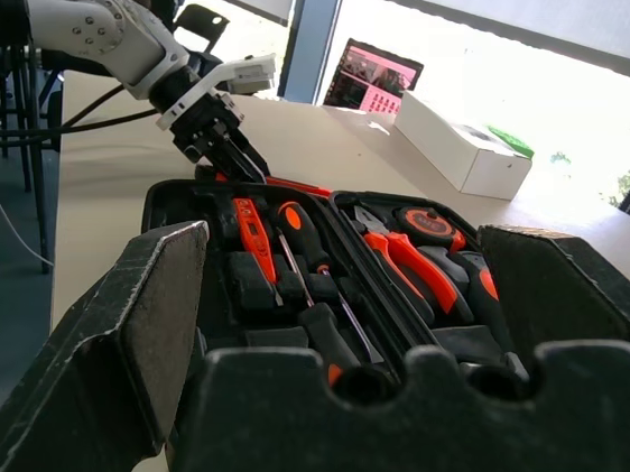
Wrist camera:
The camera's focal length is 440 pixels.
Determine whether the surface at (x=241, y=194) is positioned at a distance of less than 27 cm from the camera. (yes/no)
no
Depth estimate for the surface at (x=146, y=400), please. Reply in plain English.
About 6.4 cm from the camera.
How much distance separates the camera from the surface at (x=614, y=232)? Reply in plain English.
Its depth is about 60.2 cm.
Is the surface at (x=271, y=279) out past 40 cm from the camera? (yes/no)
no
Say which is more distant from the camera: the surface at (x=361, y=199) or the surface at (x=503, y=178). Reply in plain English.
The surface at (x=503, y=178), by depth.
